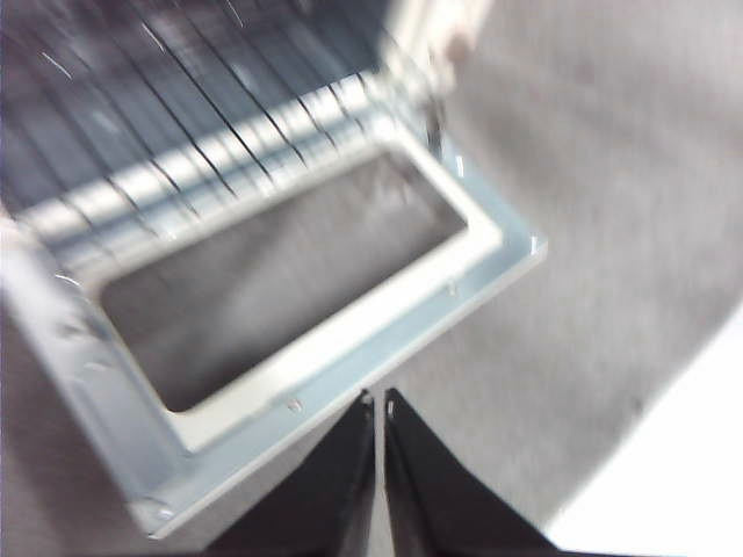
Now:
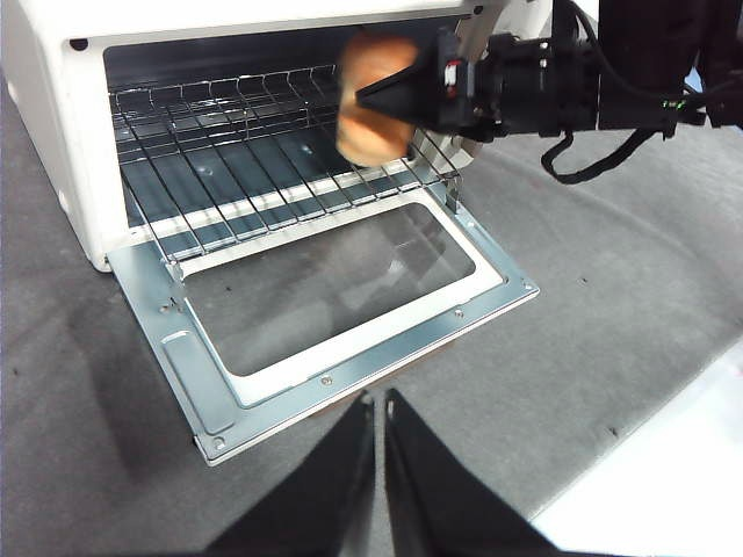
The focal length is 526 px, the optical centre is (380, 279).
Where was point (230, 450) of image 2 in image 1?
[176, 517]
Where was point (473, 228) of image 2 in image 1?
[462, 167]
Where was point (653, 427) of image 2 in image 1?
[680, 391]
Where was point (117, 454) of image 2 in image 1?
[46, 519]
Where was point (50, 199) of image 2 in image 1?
out of view
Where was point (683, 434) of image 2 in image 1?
[713, 395]
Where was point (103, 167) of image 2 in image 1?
out of view
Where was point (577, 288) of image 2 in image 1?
[589, 228]
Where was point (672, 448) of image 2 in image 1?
[702, 413]
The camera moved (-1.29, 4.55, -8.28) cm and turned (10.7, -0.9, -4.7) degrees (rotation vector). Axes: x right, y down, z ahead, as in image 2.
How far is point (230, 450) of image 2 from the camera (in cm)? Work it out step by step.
In image 1: (176, 517)
Lens distortion: small
Corrected for the turn = (176, 517) rotated by (-10.7, 0.9, 4.7) degrees = (139, 626)
Shift in y = 626 − 450 = 176 px
Pixels from centre = 626 − 279 = 347 px
Depth = (focal length × move down − pixels from centre × move ahead) ÷ shift = (526 × 4.55 − 347 × (-8.28)) ÷ 176 = (2393.3 − (-2873.16)) ÷ 176 = 5266.46 ÷ 176 = 29.9 cm
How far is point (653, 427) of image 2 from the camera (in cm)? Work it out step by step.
In image 1: (680, 391)
Lens distortion: small
Corrected for the turn = (680, 391) rotated by (-10.7, 0.9, 4.7) degrees = (696, 528)
Shift in y = 528 − 427 = 101 px
Pixels from centre = 528 − 279 = 249 px
Depth = (focal length × move down − pixels from centre × move ahead) ÷ shift = (526 × 4.55 − 249 × (-8.28)) ÷ 101 = (2393.3 − (-2061.72)) ÷ 101 = 4455.02 ÷ 101 = 44.1 cm
